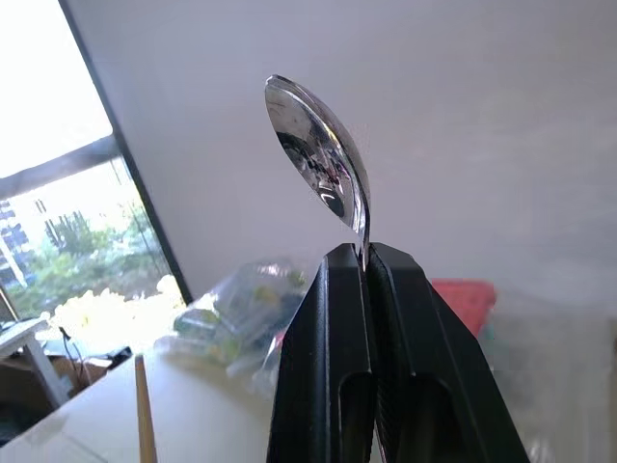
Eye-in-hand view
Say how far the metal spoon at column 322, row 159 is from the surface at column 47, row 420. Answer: roughly 795mm
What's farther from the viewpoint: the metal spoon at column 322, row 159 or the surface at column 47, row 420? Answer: the surface at column 47, row 420
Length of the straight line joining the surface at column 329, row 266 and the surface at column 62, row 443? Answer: roughly 700mm
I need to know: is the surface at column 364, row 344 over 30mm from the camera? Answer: yes
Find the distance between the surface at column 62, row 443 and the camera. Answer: roughly 577mm
